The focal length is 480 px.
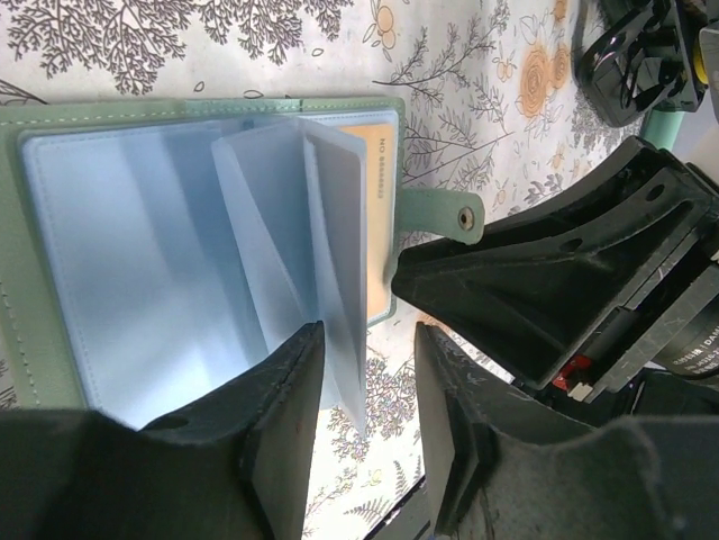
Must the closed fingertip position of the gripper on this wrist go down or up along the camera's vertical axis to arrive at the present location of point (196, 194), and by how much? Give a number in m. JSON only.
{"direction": "up", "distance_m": 0.043}

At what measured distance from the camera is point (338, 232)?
0.146 meters

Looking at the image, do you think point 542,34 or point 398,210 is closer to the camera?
point 398,210

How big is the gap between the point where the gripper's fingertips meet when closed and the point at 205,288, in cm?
5.4

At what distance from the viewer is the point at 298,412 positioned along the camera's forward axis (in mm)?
95

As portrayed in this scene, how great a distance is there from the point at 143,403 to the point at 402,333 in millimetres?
143

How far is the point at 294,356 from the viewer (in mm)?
111

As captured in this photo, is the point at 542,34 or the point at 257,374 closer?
the point at 257,374

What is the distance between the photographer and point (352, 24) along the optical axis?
0.609 ft

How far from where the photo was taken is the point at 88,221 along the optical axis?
126 millimetres

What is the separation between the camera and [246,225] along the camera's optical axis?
13.9 centimetres

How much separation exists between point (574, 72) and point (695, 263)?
0.793 feet

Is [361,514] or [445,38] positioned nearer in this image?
[445,38]

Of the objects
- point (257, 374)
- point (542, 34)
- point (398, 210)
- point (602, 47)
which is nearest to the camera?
point (257, 374)

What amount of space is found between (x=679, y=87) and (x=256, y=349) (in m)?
0.441

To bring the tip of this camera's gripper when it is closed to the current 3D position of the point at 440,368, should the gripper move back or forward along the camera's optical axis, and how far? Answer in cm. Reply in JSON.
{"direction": "back", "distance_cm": 4.7}

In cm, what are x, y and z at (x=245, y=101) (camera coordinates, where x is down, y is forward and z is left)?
(-5.4, 15.7, 3.7)

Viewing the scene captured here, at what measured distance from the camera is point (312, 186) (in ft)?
0.471

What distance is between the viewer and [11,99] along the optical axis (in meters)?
0.115

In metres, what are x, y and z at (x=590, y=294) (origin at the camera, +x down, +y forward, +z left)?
(0.009, 0.184, -0.090)

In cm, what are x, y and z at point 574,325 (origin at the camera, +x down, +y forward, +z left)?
(2.2, 19.0, -8.6)

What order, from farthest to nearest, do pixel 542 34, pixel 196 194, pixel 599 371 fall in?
pixel 542 34, pixel 599 371, pixel 196 194

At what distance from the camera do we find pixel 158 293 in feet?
0.469

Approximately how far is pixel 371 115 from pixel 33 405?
0.147 m

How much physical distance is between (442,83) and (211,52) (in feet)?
0.410

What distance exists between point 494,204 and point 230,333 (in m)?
0.203

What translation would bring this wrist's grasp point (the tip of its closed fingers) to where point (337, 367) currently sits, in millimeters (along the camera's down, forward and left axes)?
(13, 16, 11)
